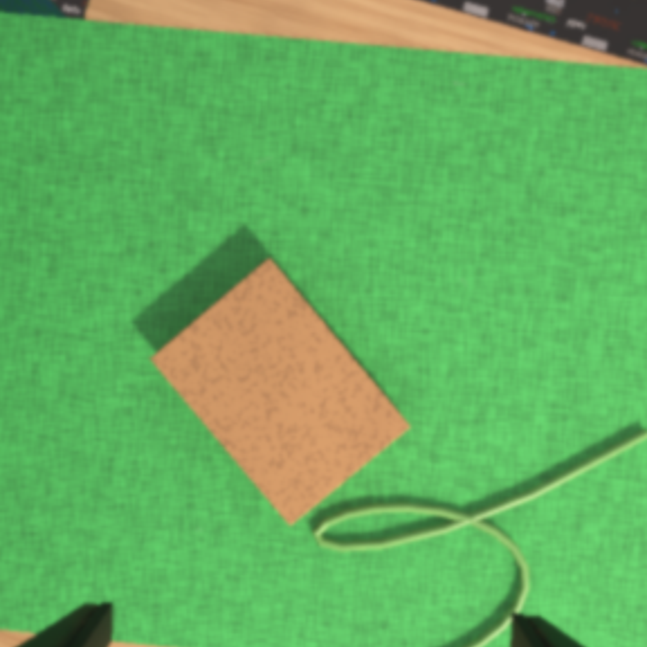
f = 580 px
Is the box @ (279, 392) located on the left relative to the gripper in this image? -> yes
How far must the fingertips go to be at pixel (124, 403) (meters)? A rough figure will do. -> 0.32 m
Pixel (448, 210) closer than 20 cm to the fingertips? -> no
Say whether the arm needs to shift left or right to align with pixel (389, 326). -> right
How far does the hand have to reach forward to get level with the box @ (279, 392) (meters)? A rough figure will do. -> 0.26 m
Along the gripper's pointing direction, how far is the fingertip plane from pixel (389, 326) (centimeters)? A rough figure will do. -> 29 cm
